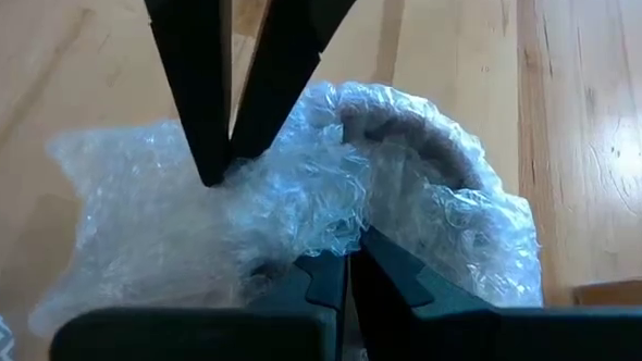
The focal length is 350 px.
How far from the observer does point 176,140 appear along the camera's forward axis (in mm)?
120

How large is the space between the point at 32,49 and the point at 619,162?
1.019 feet

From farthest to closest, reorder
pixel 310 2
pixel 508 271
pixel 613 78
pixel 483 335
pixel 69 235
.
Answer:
pixel 613 78 > pixel 69 235 > pixel 508 271 > pixel 310 2 > pixel 483 335

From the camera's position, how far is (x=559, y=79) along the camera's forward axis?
0.200 metres

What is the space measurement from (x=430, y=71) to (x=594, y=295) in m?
0.133

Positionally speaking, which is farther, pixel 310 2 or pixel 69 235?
pixel 69 235

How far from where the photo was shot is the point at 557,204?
0.171 metres

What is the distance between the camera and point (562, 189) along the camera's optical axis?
174 mm

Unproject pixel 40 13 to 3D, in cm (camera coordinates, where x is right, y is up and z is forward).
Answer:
(-14.9, 8.9, 18.6)

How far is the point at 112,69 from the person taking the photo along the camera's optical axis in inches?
7.04

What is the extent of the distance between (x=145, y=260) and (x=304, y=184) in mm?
54

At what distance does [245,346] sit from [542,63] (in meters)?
0.234

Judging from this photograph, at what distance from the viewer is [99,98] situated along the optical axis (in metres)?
0.172

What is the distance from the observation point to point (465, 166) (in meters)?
0.111

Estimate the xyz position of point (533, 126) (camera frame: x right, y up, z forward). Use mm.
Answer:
(114, 29, 186)

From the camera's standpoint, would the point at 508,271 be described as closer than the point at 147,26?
Yes

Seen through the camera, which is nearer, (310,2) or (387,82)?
(310,2)

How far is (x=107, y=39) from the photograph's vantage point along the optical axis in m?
0.185

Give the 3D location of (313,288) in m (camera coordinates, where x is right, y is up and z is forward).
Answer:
(-0.001, -0.020, 0.064)

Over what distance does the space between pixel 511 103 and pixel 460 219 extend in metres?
0.119

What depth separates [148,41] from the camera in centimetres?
18.6

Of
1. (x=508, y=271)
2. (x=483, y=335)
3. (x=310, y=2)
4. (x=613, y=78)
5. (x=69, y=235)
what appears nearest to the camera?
(x=483, y=335)

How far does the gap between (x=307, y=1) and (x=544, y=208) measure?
0.161 metres
